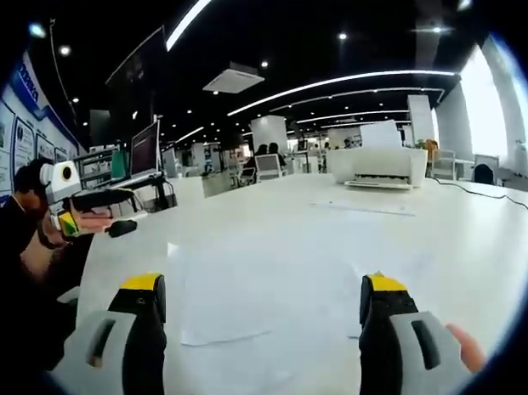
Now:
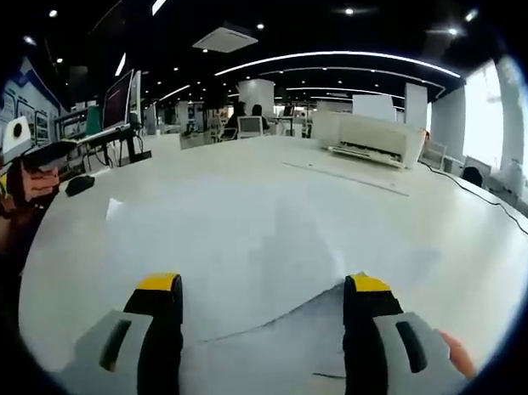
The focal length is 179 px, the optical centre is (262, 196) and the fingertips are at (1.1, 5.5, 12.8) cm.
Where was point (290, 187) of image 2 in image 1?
[316, 224]
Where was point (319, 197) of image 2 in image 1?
[340, 230]
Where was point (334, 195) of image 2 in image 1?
[353, 227]
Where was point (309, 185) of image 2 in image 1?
[332, 221]
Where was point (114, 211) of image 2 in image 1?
[171, 253]
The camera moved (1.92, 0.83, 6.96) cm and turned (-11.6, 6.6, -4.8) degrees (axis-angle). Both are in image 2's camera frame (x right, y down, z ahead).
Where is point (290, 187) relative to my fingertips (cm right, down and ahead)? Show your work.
In image 1: (316, 224)
Lens distortion: small
Without the rotation = (316, 224) rotated by (11.6, -6.6, 4.8) degrees = (293, 191)
Parallax in y = 191 - 187 = 4 px, too small to triangulate
Estimated depth ~ 28.7 cm
Right of the camera ~ 4.6 cm
Down from the camera ~ -1.6 cm
Offset = (right, down, depth) - fingertips = (4.6, -1.6, 28.7) - (1.1, 5.5, 12.8) = (3.5, -7.1, 15.9) cm
Between the fingers? no
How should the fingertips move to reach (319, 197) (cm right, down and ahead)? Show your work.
In image 1: (340, 230)
Lens distortion: small
Without the rotation = (340, 230) rotated by (11.6, -6.6, 4.8) degrees = (314, 198)
Parallax in x = 314 - 319 = -5 px, too small to triangulate
Estimated depth ~ 25.3 cm
Right of the camera ~ 8.3 cm
Down from the camera ~ 0.1 cm
Offset = (right, down, depth) - fingertips = (8.3, 0.1, 25.3) - (1.1, 5.5, 12.8) = (7.2, -5.4, 12.5) cm
Between the fingers? no
